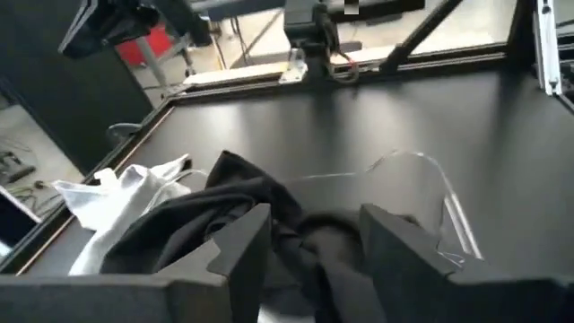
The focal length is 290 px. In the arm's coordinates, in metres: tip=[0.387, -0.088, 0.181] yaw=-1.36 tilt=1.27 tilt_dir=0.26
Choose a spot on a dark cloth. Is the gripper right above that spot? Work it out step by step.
Dark cloth: at (285, 208)
Spot straight below the gripper: below the image
Gap right in the image ~ -0.033 m
Gap up in the image ~ 0.106 m
Image right, in the arm's axes = (cos(yaw), sin(yaw)) = (cos(-1.36), sin(-1.36)) = (0.209, -0.978)
Image up, in the arm's axes = (-sin(yaw), cos(yaw)) = (0.978, 0.209)
Move = gap right * image right + gap up * image up = -0.033 * (0.209, -0.978) + 0.106 * (0.978, 0.209) = (0.097, 0.054) m
Target = tip + move = (0.387, -0.088) + (0.097, 0.054) = (0.484, -0.034) m
Distance to move = sqrt(0.097**2 + 0.054**2) = 0.111 m
Lined up (within 0.02 m)? 0.111 >= 0.02, so no
